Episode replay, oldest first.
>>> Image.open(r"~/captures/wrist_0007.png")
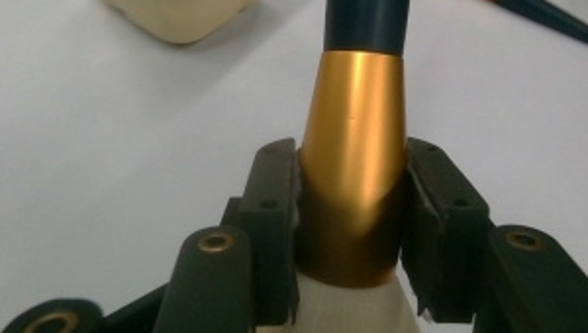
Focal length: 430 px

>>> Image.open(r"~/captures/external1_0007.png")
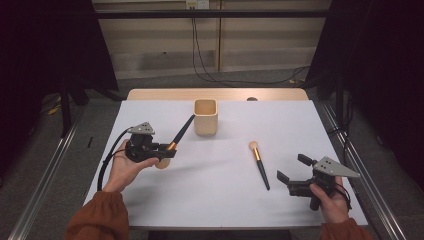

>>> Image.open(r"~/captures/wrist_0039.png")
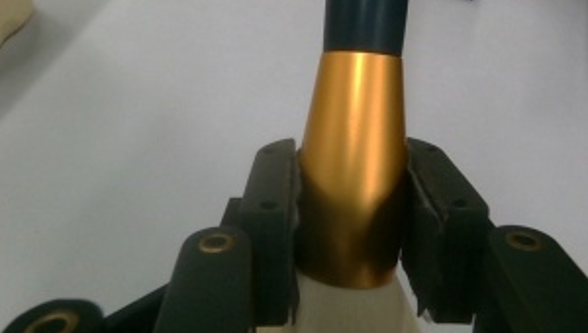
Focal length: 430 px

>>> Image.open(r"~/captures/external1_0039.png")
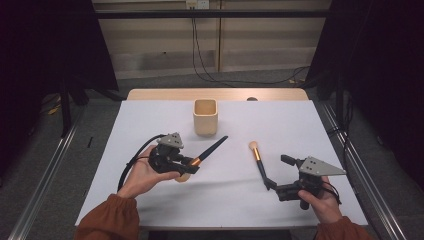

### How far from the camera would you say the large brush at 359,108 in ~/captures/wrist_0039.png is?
7.3cm.

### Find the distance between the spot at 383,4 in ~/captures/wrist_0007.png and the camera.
7.2cm.

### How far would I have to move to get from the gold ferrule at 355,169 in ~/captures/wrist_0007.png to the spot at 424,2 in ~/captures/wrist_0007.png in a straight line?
26.8cm.

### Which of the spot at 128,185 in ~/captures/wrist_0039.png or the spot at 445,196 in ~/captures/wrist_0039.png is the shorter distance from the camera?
The spot at 445,196 in ~/captures/wrist_0039.png.

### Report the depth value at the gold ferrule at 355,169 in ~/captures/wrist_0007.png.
7.4cm.

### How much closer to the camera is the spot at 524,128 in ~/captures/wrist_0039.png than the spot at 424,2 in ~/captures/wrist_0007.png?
6.1cm.

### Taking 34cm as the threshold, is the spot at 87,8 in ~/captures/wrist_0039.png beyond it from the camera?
Nope.

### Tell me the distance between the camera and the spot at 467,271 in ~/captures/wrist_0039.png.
6.6cm.

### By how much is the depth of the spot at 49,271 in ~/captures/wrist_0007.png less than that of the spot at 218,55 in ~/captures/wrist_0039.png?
6.1cm.

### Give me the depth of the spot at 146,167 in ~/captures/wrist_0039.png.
19.6cm.

